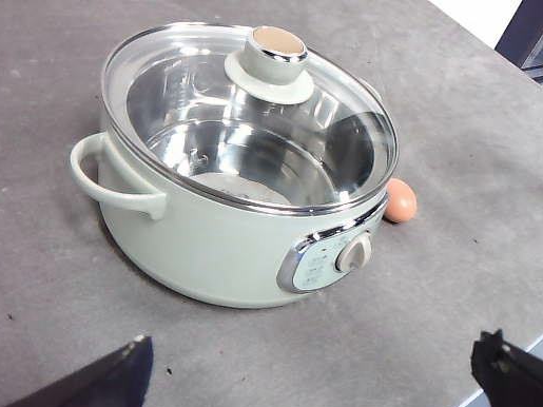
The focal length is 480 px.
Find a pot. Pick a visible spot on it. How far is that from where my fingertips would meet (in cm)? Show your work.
Where the fingertips would meet: at (315, 350), depth ≈ 13.3 cm
Pot: at (224, 221), depth ≈ 32.5 cm
Ahead = object depth − fingertip depth = 32.5 − 13.3 = 19.2 cm
Right of the fingertips ≈ -6.2 cm
Down from the fingertips ≈ -4.8 cm
Straight-line distance = √(ahead² + right² + down²) = √(19.2² + (-6.2)² + (-4.8)²) = 20.7 cm
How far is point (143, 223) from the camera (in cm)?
34.9
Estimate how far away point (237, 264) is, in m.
0.354
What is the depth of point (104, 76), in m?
0.341
